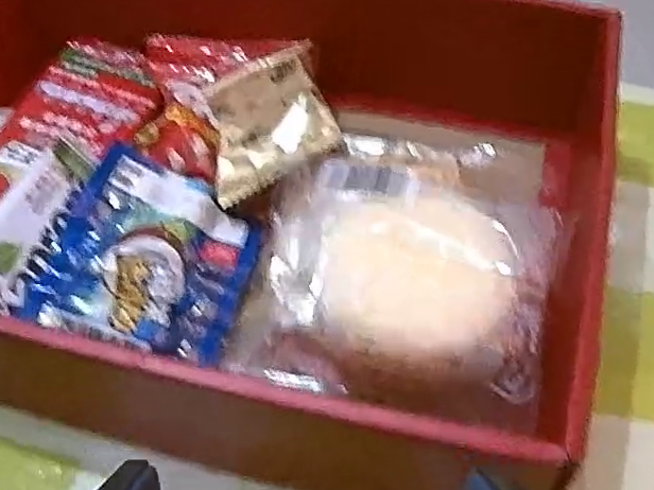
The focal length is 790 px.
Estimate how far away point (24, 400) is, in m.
0.262
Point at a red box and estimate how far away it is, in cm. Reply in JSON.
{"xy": [418, 50], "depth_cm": 31.4}
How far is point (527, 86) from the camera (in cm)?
31.1
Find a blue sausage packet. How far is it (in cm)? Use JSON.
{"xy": [147, 265], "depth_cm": 26.7}
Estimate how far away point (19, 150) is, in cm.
31.0
